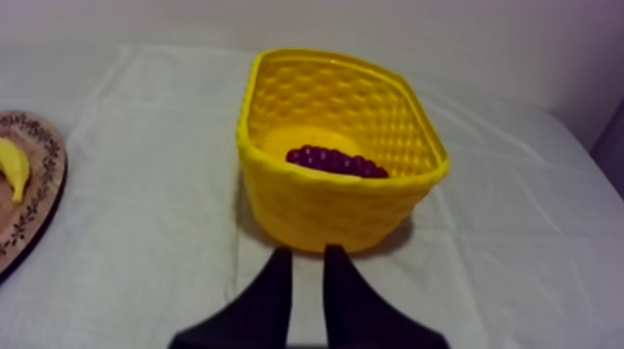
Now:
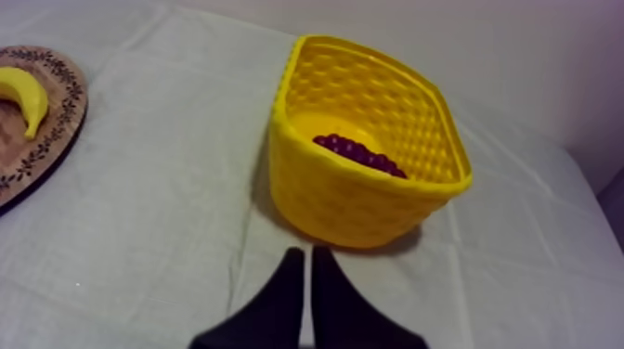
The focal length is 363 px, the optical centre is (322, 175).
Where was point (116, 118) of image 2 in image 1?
[96, 168]
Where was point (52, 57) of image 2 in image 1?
[26, 118]
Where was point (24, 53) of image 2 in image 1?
[0, 119]
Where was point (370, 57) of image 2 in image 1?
[332, 60]
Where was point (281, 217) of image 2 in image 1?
[269, 236]
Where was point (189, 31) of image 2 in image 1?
[155, 67]
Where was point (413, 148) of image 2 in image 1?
[390, 142]
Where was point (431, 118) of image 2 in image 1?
[402, 109]
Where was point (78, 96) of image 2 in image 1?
[57, 153]
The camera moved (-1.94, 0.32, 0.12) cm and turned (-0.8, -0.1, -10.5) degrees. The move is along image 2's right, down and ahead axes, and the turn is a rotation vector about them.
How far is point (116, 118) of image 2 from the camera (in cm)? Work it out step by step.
Match in image 1: (96, 168)
Lens distortion: too large to triangulate
Depth ≈ 33.0 cm
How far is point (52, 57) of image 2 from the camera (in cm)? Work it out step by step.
Match in image 1: (26, 118)
Lens distortion: too large to triangulate
Depth ≈ 33.6 cm
